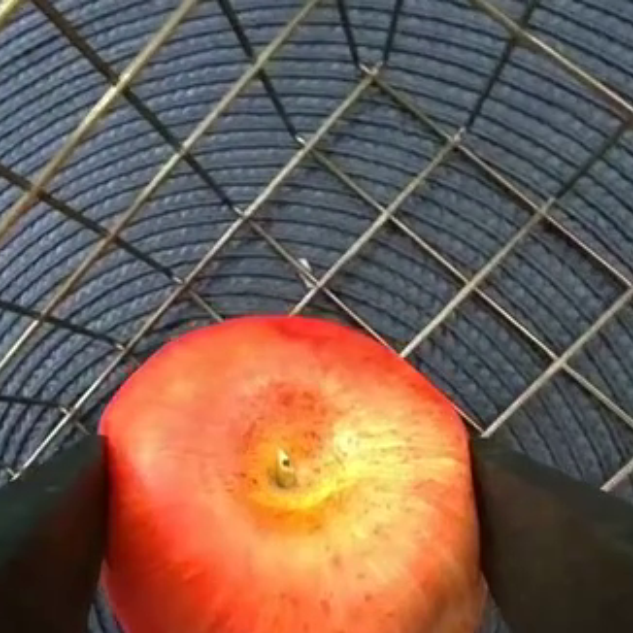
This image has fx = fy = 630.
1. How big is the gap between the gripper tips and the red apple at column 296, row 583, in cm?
2.6 cm.
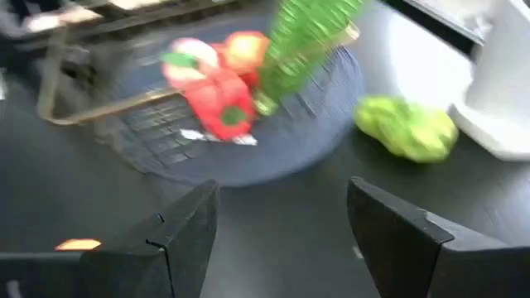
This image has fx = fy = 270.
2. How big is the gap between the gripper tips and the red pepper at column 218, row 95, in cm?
21.1 cm.
